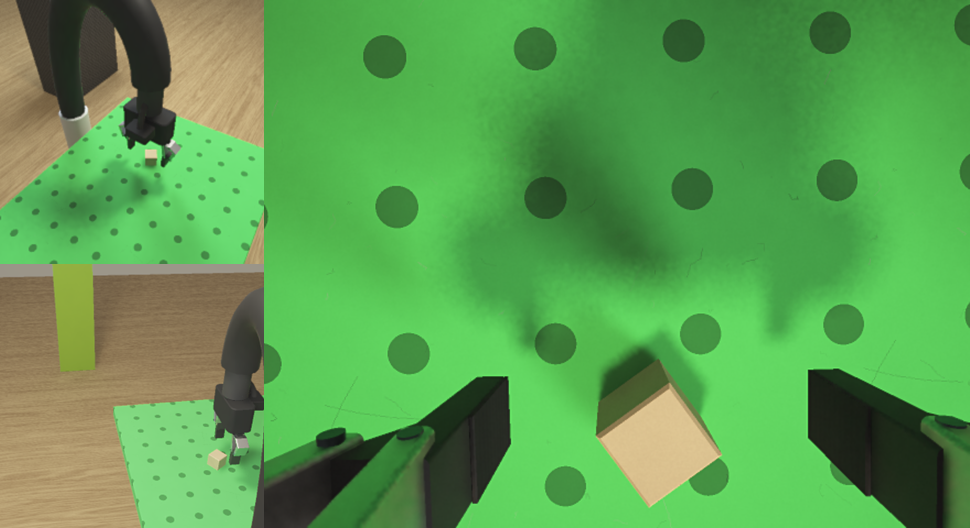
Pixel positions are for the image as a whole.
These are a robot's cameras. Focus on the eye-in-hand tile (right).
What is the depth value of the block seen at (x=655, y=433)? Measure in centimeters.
12.2 centimeters or so.
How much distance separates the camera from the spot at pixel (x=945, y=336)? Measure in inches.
6.0 inches from the camera.
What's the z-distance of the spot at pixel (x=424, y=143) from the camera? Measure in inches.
It's roughly 5.8 inches from the lens.
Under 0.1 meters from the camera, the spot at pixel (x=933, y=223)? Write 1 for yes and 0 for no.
0
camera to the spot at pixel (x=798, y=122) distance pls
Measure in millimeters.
It's roughly 150 millimeters from the lens.
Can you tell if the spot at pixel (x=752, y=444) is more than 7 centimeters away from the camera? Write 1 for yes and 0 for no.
1
